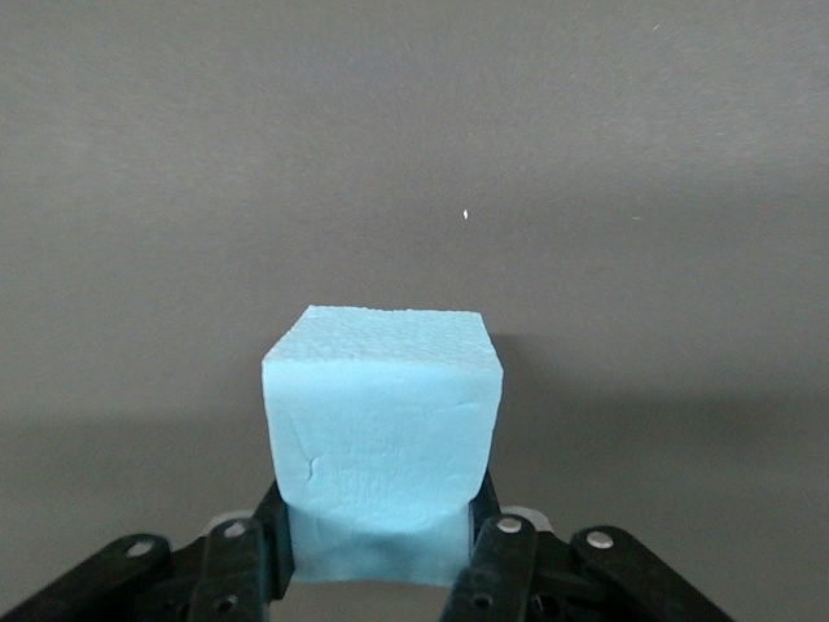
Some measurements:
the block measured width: 5.4 cm
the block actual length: 7.7 cm
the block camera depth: 11.8 cm
